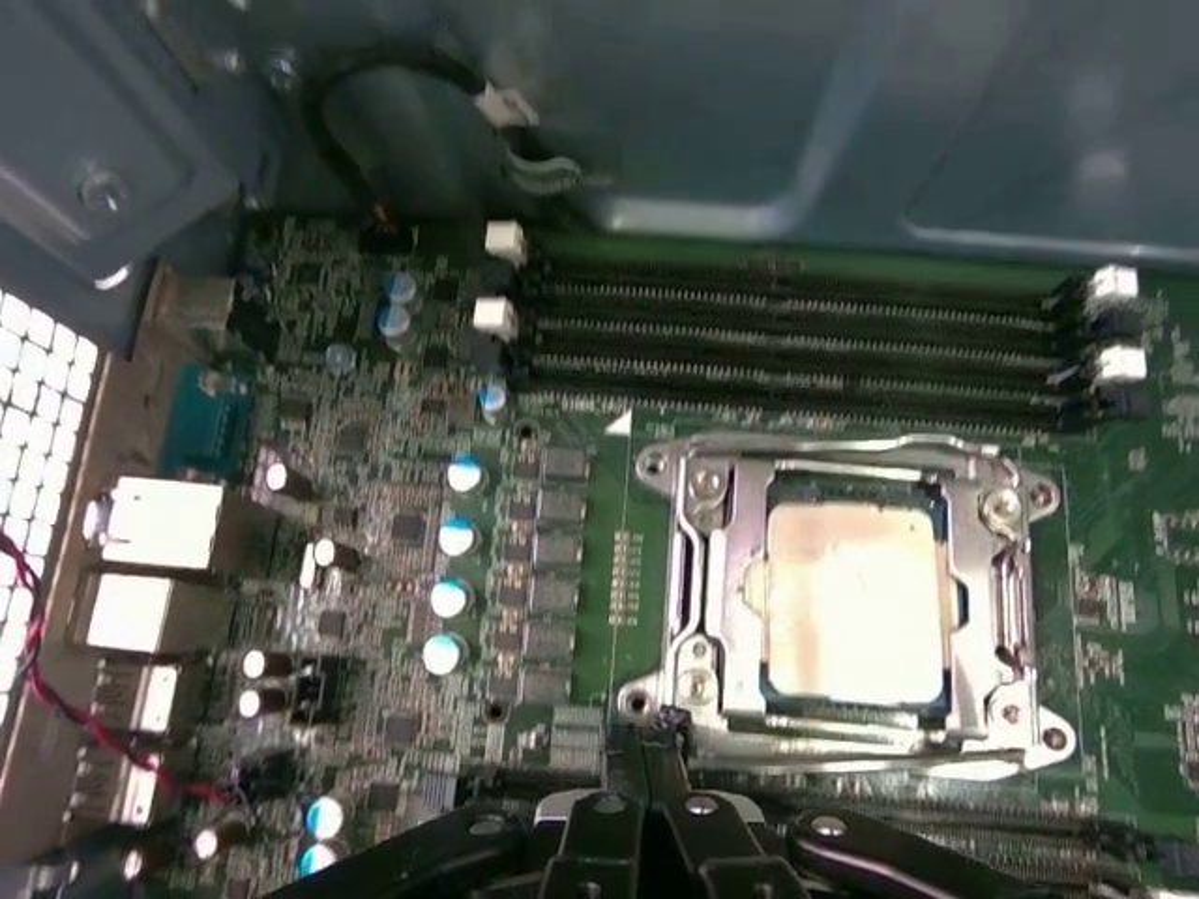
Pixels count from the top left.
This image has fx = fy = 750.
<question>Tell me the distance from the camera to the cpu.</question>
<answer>~16.7 cm</answer>
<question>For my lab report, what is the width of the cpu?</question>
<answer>~4.8 cm</answer>
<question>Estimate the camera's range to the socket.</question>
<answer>~16.5 cm</answer>
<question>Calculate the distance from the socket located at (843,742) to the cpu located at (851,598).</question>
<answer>~3.2 cm</answer>
